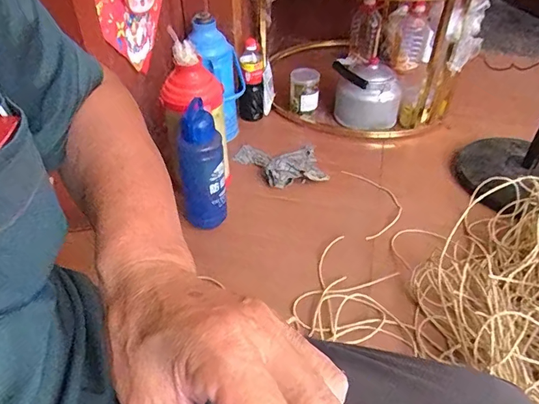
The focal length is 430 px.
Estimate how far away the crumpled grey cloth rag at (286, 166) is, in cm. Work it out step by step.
Opposite edges: (233, 160), (316, 161)
True span ≈ 24.9 cm
Apparent span = √((316 - 233)² + (161 - 160)²) = 83 px
Distance from the camera = focal length · true span / apparent span = 430 · 24.9 / 83 = 129.0 cm
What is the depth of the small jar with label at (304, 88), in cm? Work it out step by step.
Opposite edges: (305, 67), (304, 114)
True span ≈ 15.7 cm
Apparent span = √((305 - 304)² + (114 - 67)²) = 47 px
Distance from the camera = focal length · true span / apparent span = 430 · 15.7 / 47 = 143.6 cm
